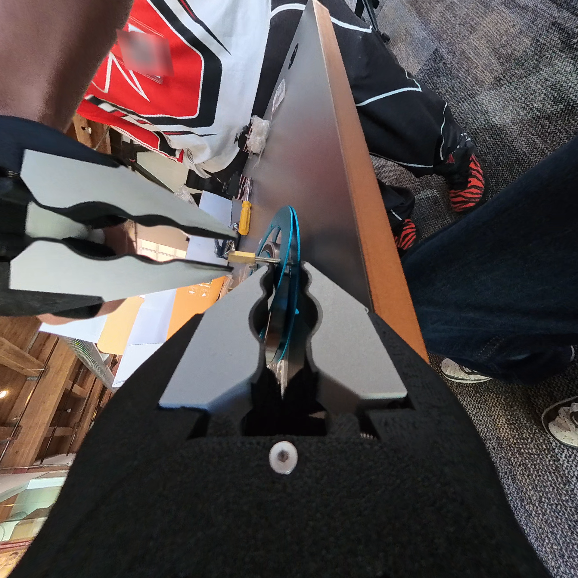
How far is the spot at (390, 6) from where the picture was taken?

The spot at (390, 6) appears at a camera distance of 1647 mm.

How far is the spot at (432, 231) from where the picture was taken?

The spot at (432, 231) appears at a camera distance of 998 mm.

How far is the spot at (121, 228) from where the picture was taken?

The spot at (121, 228) appears at a camera distance of 174 mm.

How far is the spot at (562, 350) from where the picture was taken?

The spot at (562, 350) appears at a camera distance of 526 mm.

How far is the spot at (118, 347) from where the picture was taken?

The spot at (118, 347) appears at a camera distance of 1248 mm.

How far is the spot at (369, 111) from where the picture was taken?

The spot at (369, 111) appears at a camera distance of 623 mm.

